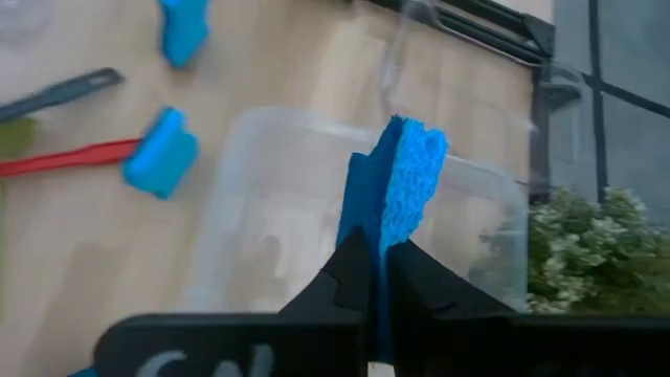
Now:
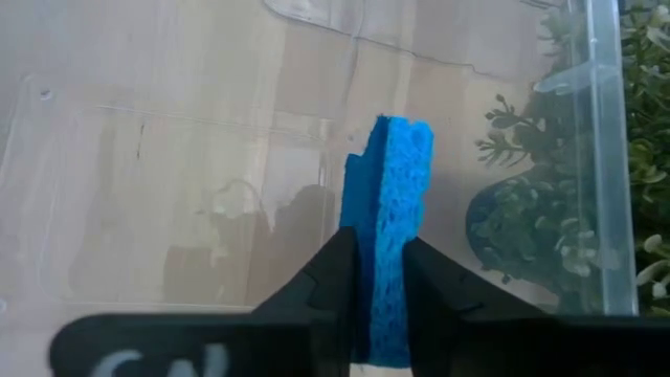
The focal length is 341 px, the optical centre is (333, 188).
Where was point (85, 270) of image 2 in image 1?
[274, 292]
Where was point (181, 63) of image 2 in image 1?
[322, 185]
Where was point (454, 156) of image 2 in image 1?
[461, 242]
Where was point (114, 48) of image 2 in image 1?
[292, 177]
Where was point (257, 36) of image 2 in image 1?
hidden
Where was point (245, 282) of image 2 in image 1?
hidden
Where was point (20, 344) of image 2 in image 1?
hidden
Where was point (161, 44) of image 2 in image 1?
[313, 175]
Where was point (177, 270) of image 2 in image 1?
hidden
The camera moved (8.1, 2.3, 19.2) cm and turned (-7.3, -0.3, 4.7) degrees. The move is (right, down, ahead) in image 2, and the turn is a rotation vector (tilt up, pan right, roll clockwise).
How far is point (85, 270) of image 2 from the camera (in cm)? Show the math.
In image 1: (274, 292)
Lens distortion: small
Without the rotation = (274, 292) rotated by (7.3, 0.3, -4.7) degrees = (284, 250)
Shift in x = 284 - 85 = 199 px
Pixels from centre = 284 - 333 = -49 px
Depth = (focal length * move right - pixels from centre * move ahead) / shift = (341 * 8.1 - (-49) * 19.2) / 199 = (2762.1 - (-940.8)) / 199 = 3702.9 / 199 = 18.6 cm
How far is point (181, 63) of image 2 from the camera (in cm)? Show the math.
In image 1: (322, 185)
Lens distortion: small
Without the rotation = (322, 185) rotated by (7.3, 0.3, -4.7) degrees = (322, 142)
Shift in x = 322 - 181 = 141 px
Pixels from centre = 322 - 333 = -11 px
Depth = (focal length * move right - pixels from centre * move ahead) / shift = (341 * 8.1 - (-11) * 19.2) / 141 = (2762.1 - (-211.2)) / 141 = 2973.3 / 141 = 21.1 cm
